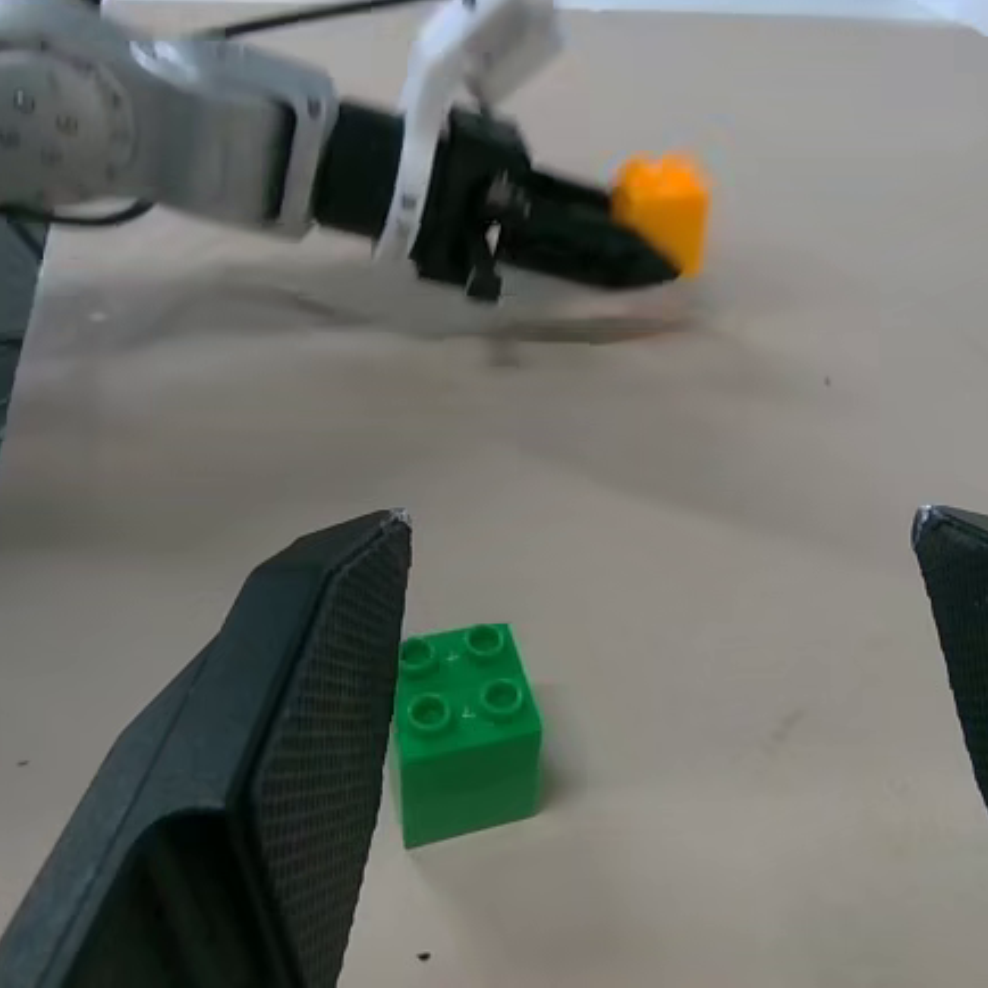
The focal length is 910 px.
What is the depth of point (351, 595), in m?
0.081
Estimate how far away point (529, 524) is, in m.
0.288
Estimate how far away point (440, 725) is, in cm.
18.9
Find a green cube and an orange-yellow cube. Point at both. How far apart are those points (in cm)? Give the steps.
Green cube: at (465, 720), depth ~ 19.4 cm
Orange-yellow cube: at (663, 196), depth ~ 37.5 cm
Offset in the image plane ~ 17.0 cm
Depth offset = 37.5 - 19.4 = 18.1 cm
Total distance = sqrt(offset in the image plane**2 + depth offset**2) = sqrt(17.0**2 + 18.1**2) = 24.8 cm
